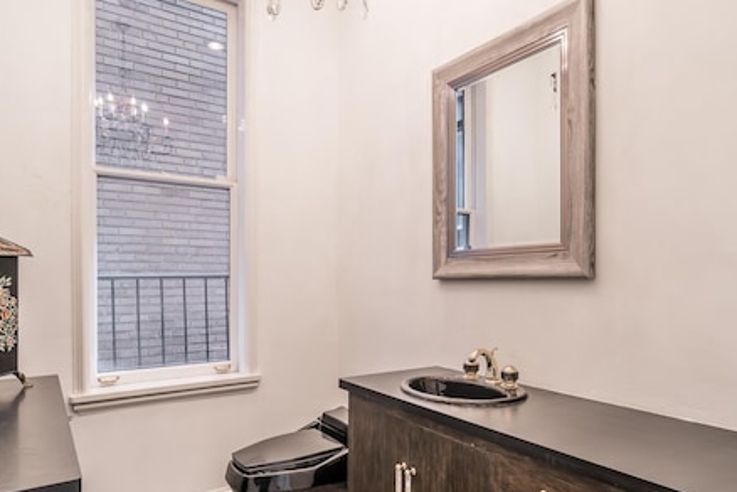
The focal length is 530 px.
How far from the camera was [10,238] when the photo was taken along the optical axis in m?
2.37

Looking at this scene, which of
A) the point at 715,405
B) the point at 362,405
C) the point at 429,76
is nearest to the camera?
the point at 715,405

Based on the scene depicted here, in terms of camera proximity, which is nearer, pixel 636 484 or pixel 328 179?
pixel 636 484

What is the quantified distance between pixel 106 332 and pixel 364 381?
1438 mm

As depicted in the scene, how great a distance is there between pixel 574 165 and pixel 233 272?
6.41ft

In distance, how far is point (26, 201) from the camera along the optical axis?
7.92 feet

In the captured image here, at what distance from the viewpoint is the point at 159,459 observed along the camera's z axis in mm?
2672

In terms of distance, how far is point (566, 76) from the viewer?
1789mm

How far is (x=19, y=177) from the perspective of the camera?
2401mm

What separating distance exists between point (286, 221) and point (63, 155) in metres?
1.10

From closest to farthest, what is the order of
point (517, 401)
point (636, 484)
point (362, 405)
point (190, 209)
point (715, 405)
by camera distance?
point (636, 484) < point (715, 405) < point (517, 401) < point (362, 405) < point (190, 209)

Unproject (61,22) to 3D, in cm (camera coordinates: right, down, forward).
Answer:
(-135, -99, 250)

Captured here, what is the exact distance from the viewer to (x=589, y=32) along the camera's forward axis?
1.71 metres

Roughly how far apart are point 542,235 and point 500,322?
0.40 meters

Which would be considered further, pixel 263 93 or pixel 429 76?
pixel 263 93

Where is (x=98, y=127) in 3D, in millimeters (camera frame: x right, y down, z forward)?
(-1313, -578, 2732)

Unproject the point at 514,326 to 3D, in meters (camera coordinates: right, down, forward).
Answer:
(0.56, 0.31, 2.00)

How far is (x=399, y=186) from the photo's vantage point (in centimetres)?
269

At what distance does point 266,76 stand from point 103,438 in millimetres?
2005

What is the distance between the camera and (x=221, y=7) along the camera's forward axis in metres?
3.03

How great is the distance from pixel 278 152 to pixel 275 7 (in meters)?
1.18

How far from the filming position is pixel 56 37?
249 centimetres

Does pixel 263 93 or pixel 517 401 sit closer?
pixel 517 401
